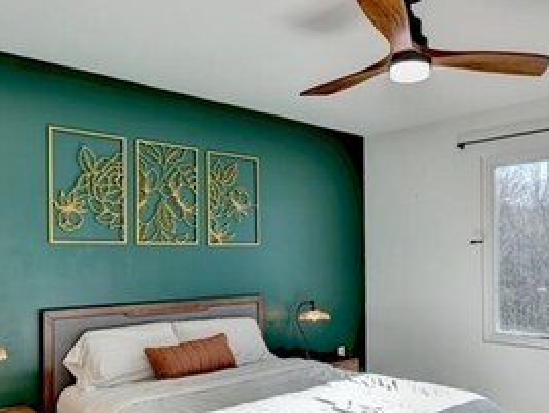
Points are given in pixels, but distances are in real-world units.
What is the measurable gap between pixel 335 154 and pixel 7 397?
132 inches

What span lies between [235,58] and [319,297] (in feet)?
8.08

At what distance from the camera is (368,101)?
4.40m

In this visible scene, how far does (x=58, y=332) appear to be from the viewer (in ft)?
12.3

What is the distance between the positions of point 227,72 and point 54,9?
113 centimetres

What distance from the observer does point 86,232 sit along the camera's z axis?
156 inches

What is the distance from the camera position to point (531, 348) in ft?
13.5

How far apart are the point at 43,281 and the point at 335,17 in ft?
7.92

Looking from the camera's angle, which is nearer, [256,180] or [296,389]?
[296,389]

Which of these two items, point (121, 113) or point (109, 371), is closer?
point (109, 371)

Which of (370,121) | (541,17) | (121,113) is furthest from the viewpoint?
(370,121)

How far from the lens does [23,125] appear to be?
382cm

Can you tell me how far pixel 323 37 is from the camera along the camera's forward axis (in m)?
3.21

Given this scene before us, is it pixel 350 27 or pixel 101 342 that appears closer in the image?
pixel 350 27

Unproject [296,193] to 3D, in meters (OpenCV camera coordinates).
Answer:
(0.24, -0.10, 5.14)

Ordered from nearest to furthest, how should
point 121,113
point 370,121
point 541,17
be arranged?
point 541,17 → point 121,113 → point 370,121

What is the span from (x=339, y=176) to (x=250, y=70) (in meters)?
1.95

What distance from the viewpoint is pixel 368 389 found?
312cm

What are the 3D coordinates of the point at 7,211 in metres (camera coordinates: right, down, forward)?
(-1.58, 0.05, 3.70)

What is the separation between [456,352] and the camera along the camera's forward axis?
182 inches

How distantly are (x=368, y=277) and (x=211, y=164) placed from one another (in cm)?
199

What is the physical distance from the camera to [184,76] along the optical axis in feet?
13.1

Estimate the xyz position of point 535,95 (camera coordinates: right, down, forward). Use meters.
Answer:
(1.97, -0.83, 4.09)
